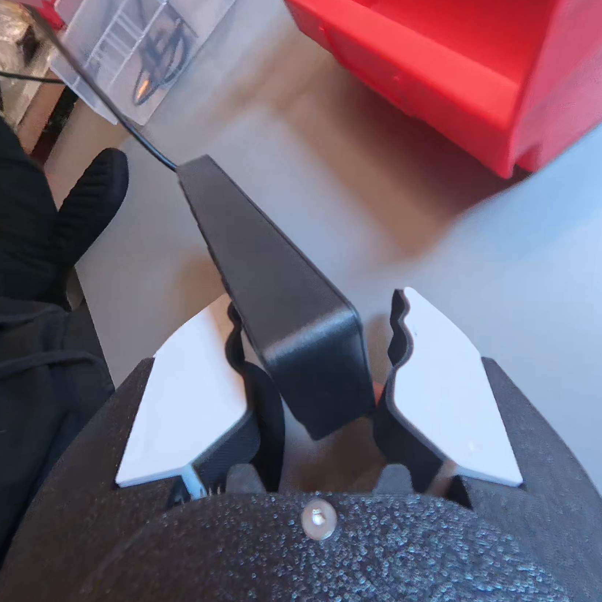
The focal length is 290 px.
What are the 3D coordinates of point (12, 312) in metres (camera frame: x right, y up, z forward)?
(-0.333, -0.015, 0.366)

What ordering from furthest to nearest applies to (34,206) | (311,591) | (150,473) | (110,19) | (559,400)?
1. (34,206)
2. (110,19)
3. (559,400)
4. (150,473)
5. (311,591)

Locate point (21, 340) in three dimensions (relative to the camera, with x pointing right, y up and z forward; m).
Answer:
(-0.293, -0.043, 0.330)

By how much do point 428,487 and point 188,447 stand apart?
0.054 meters

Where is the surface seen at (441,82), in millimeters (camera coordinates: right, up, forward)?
(53, 82, 111)

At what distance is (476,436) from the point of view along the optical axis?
0.063 m

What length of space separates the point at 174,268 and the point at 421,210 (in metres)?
0.227

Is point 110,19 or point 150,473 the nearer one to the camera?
point 150,473

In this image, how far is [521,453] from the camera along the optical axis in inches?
2.32

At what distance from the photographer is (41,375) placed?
292 millimetres

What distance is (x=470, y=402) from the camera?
71 millimetres

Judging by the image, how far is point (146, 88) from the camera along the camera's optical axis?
0.401m

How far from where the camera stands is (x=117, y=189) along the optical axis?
40.1cm

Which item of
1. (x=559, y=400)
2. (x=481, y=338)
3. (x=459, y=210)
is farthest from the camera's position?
(x=459, y=210)

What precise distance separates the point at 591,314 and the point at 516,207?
2.19 inches

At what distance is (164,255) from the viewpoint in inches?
12.09

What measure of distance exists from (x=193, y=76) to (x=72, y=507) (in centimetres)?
46.0

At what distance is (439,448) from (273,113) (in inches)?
11.23

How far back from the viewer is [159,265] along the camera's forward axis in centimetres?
30.8

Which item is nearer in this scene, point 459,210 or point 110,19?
point 459,210

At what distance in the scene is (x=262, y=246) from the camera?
0.342 feet

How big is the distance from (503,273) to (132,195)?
1.386 feet

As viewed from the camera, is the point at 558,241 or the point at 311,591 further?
the point at 558,241
